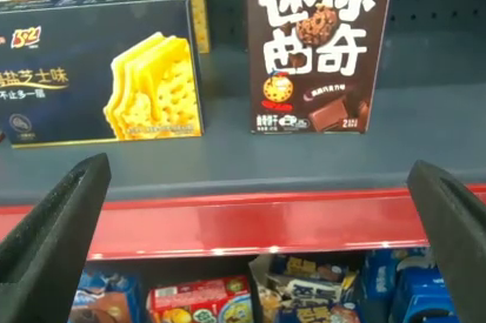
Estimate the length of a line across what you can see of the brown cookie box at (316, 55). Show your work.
Actual span ≈ 9.0 cm
Edges: (250, 55), (379, 55)
Span in the image = 379 - 250 = 129 px
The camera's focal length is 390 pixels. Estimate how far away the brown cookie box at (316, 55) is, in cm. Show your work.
Depth = focal length * actual span / span in the image = 390 * 9.0 / 129 = 27.2 cm
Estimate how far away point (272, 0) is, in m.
0.249
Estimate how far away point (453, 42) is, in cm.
45.2
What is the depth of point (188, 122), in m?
0.309
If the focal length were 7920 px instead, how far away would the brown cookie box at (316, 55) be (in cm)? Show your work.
Depth = focal length * actual span / span in the image = 7920 * 9.0 / 129 = 552.6 cm
